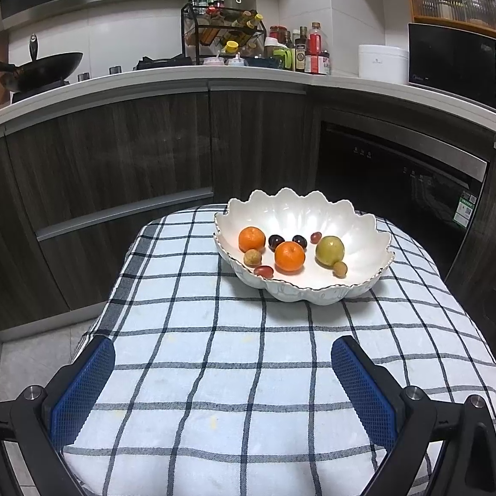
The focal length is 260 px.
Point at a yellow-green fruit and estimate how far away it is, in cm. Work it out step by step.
Pixel: (329, 248)
Endpoints: (330, 235), (330, 267)
Size in the image = 267 − 235 = 32 px
Real size ≈ 5.0 cm
Depth = focal length × real size / size in the image = 260 × 5.0 / 32 = 40.6 cm
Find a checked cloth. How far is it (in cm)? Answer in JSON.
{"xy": [222, 416], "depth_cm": 22.5}
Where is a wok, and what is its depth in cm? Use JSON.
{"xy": [41, 72], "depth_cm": 51.4}
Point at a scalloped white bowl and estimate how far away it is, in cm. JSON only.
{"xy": [284, 213], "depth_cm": 49.5}
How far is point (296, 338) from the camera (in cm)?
30.5
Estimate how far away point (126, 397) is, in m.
0.238
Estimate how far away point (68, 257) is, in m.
0.745
